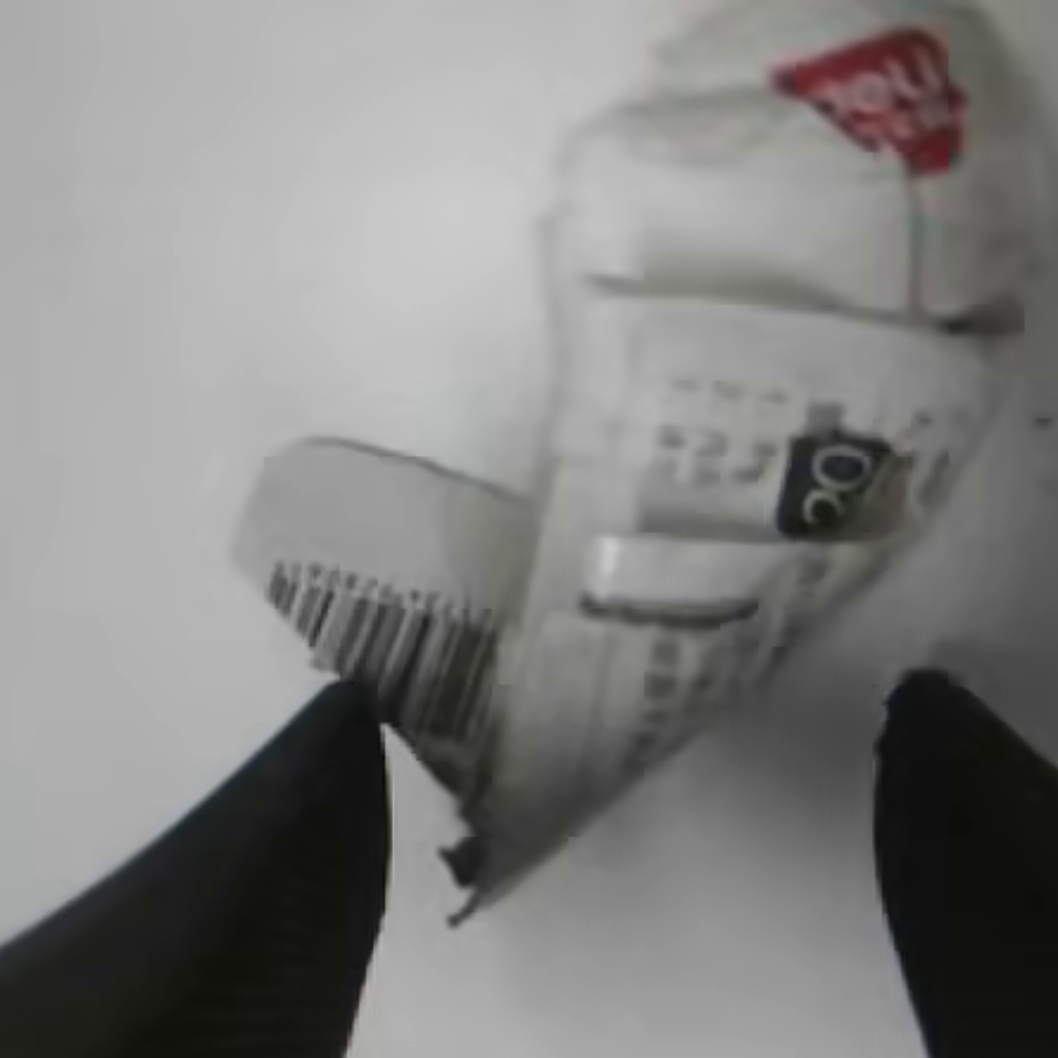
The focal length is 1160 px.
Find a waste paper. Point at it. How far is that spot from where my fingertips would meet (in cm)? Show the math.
Where the fingertips would meet: at (637, 773), depth ≈ 12.1 cm
Waste paper: at (716, 426), depth ≈ 11.8 cm
Ahead = object depth − fingertip depth = 11.8 − 12.1 = -0.3 cm
Right of the fingertips ≈ 0.8 cm
Down from the fingertips ≈ -3.6 cm
Straight-line distance = √(ahead² + right² + down²) = √((-0.3)² + 0.8² + (-3.6)²) = 3.7 cm
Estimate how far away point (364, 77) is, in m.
0.115
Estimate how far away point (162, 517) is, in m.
0.128
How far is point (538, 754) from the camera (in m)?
0.127
